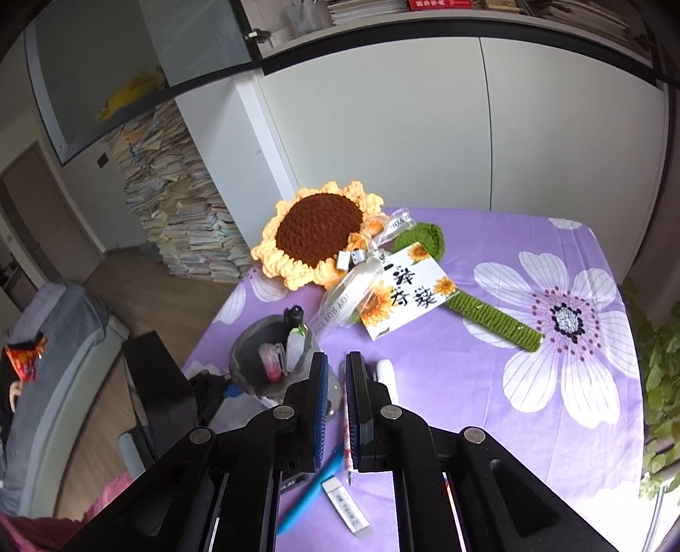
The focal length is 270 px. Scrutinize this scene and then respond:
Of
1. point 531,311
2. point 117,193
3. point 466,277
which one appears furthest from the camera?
point 117,193

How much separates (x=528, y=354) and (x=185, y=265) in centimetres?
164.9

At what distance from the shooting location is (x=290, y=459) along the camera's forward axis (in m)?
0.065

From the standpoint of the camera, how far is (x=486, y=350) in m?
0.249

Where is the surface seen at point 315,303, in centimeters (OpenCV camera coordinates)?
(-3.2, 3.7, 36.1)

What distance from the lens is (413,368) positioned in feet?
0.853

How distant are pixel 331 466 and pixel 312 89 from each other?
27.61 inches

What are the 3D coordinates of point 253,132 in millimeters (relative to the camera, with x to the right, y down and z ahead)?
(-216, -367, 595)

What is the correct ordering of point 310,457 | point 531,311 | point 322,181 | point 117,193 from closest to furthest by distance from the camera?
1. point 310,457
2. point 531,311
3. point 322,181
4. point 117,193

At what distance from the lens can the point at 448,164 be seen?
570mm

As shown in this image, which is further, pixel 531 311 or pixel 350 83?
pixel 350 83

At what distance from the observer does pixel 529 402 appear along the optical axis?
19.3 cm

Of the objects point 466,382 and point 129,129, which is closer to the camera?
point 466,382

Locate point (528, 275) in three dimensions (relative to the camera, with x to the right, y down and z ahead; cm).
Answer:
(24.9, -0.3, 29.7)

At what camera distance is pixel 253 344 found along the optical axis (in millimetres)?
217

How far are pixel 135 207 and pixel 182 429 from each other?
1601 mm

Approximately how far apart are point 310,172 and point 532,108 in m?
0.595

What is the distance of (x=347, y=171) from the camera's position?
67.9 cm

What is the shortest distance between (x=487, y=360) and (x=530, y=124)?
0.525 m

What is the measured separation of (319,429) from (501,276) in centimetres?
32.3

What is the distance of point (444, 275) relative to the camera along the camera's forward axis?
0.294 meters

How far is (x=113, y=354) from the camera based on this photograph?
3.393 feet
